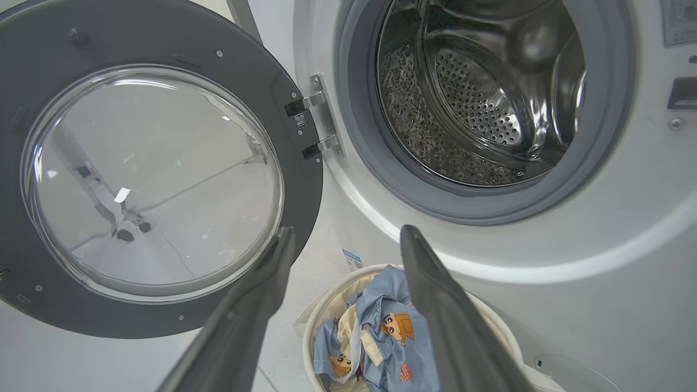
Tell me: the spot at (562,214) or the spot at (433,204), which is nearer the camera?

the spot at (562,214)

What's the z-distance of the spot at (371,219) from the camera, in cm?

roughly 49.2cm

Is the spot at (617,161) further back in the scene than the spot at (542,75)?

nope

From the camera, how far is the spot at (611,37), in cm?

roughly 17.4cm

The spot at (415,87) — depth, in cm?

roughly 60.1cm

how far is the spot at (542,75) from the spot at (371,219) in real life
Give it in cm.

roughly 42.5cm

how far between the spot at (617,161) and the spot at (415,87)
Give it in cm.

roughly 45.1cm

